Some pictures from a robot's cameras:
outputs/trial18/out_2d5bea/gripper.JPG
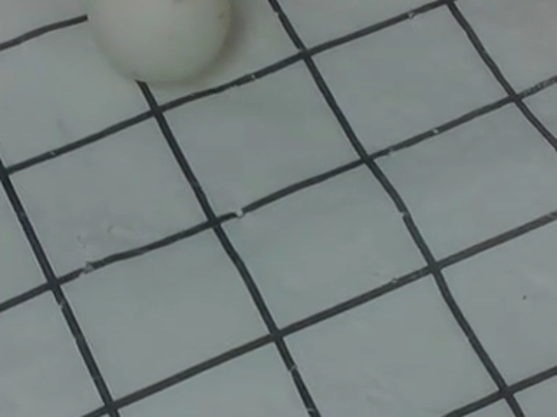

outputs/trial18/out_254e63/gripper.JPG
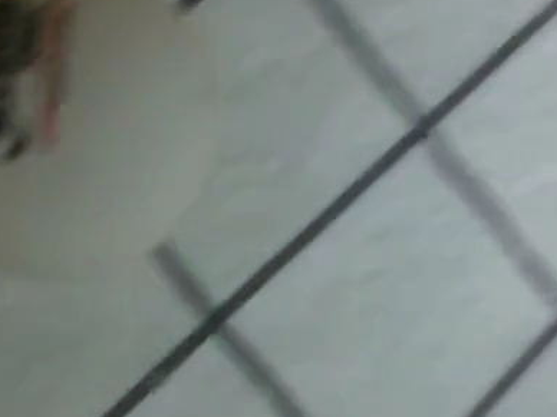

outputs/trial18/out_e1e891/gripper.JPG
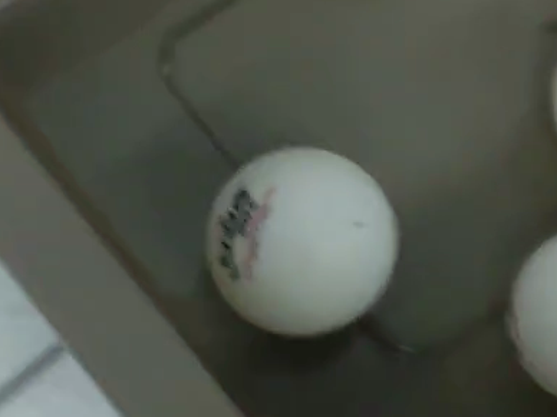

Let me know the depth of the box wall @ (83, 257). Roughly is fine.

19 cm.

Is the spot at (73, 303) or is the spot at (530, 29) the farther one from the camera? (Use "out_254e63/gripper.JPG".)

the spot at (530, 29)

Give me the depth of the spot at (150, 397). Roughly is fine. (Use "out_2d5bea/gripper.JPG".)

34 cm, roughly.

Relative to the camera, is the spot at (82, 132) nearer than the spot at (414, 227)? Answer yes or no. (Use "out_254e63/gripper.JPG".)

Yes.

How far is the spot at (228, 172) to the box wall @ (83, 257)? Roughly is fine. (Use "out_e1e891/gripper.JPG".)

Somewhere around 10 cm.

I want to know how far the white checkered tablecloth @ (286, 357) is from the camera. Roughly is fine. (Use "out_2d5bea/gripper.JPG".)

Depth: 34 cm.

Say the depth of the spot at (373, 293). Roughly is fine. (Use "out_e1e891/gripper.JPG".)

26 cm.

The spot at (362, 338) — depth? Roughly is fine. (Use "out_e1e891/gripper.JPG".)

Looks like 29 cm.

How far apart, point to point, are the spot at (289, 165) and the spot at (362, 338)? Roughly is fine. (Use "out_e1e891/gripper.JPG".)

Best guess: 5 cm.

